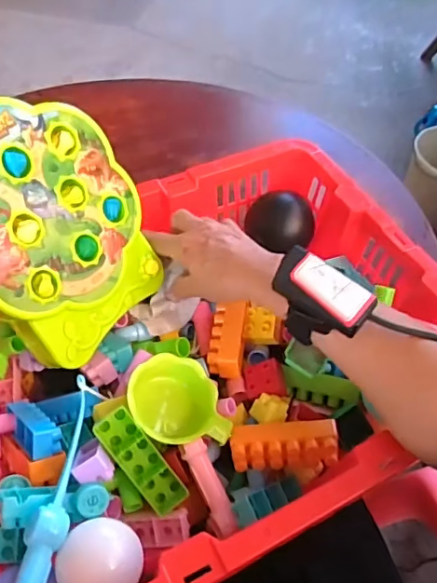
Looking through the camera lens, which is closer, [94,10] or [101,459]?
[101,459]

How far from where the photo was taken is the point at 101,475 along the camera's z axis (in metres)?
0.37

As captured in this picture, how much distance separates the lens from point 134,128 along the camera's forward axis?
0.86 m

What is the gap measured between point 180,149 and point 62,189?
417 millimetres

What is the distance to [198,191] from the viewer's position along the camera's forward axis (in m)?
0.54

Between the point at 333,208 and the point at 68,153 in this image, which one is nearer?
the point at 68,153

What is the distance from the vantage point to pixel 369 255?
20.54 inches

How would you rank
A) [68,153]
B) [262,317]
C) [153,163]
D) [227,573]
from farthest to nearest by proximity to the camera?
1. [153,163]
2. [262,317]
3. [68,153]
4. [227,573]

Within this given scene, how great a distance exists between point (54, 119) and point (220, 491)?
0.32m

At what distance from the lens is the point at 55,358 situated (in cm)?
42.5

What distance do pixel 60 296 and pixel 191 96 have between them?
57.2cm

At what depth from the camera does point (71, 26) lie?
195.9 centimetres

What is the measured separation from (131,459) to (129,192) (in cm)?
22.5

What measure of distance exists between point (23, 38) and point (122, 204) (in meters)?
1.75

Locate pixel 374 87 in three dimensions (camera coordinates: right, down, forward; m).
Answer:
(0.531, -0.688, 1.847)

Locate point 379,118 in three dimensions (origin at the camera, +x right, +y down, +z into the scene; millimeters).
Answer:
(517, -545, 1725)

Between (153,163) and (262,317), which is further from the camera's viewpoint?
(153,163)

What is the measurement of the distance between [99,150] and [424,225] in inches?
18.45

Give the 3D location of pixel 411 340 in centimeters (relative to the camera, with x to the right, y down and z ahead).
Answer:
(13.2, 3.4, 35.4)

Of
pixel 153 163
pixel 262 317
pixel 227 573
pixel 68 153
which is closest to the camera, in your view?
pixel 227 573

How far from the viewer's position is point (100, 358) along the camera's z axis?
45.8 centimetres

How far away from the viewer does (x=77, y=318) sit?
431mm

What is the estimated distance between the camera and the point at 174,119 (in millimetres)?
858
